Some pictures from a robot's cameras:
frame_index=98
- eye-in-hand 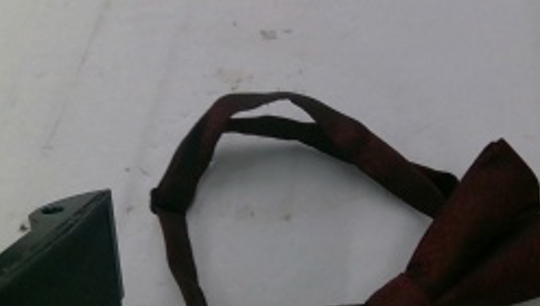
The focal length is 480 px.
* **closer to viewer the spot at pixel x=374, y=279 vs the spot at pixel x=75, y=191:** the spot at pixel x=374, y=279
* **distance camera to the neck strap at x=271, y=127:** 0.204 m
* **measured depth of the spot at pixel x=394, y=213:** 0.184 m
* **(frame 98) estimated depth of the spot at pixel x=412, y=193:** 0.178 m
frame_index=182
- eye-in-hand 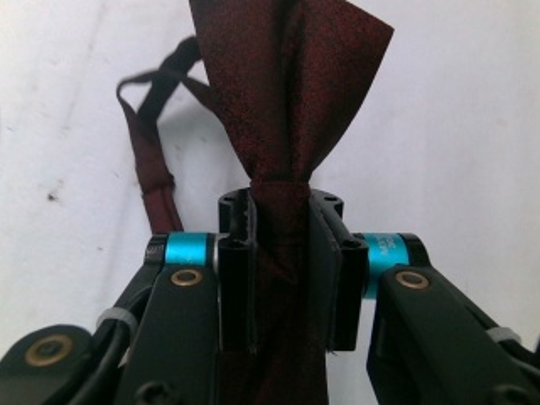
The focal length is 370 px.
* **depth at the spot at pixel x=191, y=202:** 0.178 m
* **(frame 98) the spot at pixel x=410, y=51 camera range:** 0.221 m
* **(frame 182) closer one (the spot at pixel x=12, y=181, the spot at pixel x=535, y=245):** the spot at pixel x=535, y=245
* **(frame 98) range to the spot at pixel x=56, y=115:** 0.247 m
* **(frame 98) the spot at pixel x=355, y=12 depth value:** 0.240 m
